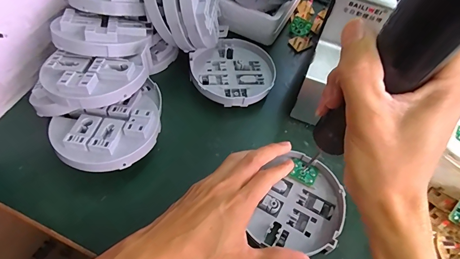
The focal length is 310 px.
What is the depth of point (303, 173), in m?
0.327
